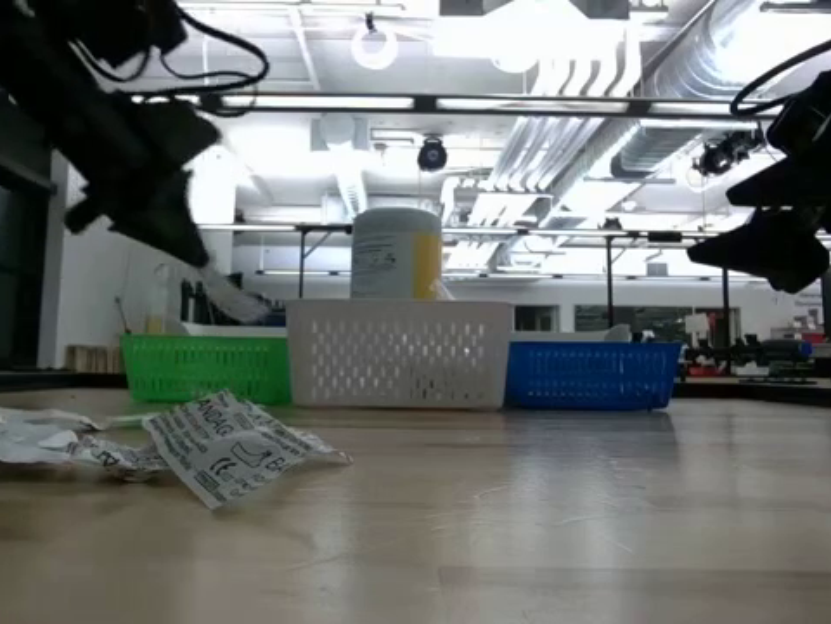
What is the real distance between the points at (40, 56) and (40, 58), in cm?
0.1
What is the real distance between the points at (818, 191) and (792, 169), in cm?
2.1
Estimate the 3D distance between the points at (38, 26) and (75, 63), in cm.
2.9
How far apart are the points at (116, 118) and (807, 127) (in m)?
0.501
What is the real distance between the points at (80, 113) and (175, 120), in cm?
7.6
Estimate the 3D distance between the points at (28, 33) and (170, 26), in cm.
9.5
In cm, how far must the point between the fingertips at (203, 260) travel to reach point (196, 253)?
1.3
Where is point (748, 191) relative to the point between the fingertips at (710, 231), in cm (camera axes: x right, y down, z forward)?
0.3, -1.9, -3.8
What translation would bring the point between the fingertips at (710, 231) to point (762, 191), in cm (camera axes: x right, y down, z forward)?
0.9, -1.8, -4.1
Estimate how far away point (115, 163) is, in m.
0.423
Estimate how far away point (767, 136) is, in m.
0.430
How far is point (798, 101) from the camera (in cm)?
39.1
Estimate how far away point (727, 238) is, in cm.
42.2
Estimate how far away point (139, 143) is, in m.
0.437
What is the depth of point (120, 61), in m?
0.426
